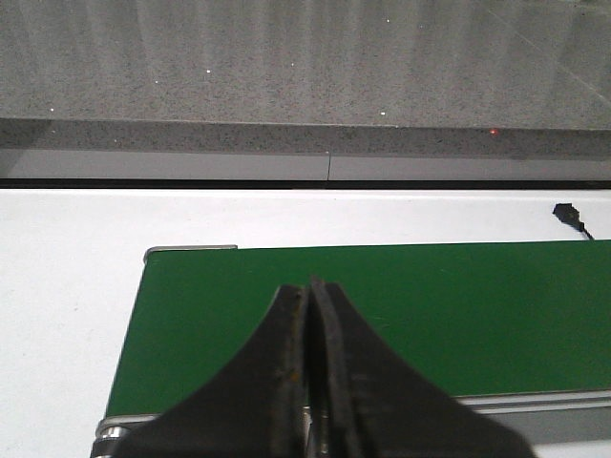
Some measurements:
the point at column 194, row 431 camera depth (metres): 0.057
3D distance between the point at column 474, row 217 and the point at column 132, row 235 (metres): 0.407
depth to the point at column 49, row 123 (metres): 0.541
the point at column 140, row 137 camera distance (metres): 0.560
the point at column 132, row 235 distance to camera (metres): 0.529
